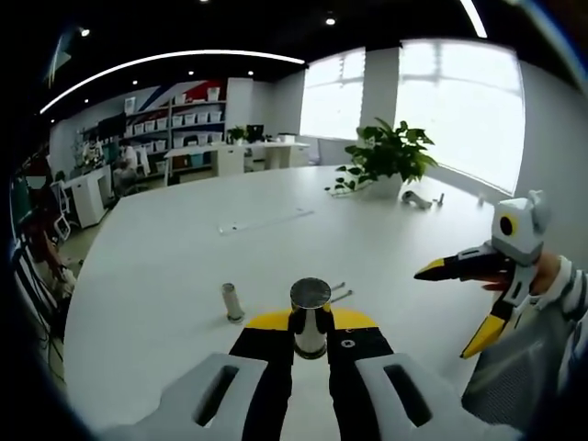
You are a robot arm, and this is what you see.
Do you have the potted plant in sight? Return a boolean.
true
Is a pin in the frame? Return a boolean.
true
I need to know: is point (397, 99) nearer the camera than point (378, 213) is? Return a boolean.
false
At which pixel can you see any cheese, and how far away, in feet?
I can't find the cheese in this picture.
